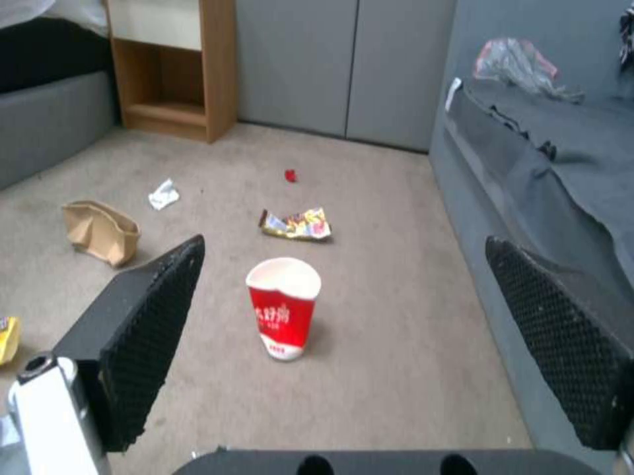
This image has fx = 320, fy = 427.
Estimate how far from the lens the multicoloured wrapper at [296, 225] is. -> The depth is 35 in.
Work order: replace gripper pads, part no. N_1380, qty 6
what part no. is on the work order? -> N_1380
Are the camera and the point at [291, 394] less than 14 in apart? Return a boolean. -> false
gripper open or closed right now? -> Open, fingers wide apart.
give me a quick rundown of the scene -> A gripper is over a beige floor scattered with litter, including a red and white paper cup, a shiny snack wrapper, a crumpled brown paper item and a white tissue. Grey panels and a wooden cabinet are at the back, and a grey fabric-covered surface with a clear plastic bag on it is on the right.
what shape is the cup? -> It's a tapered cylinder, wider at the rim than at the base.
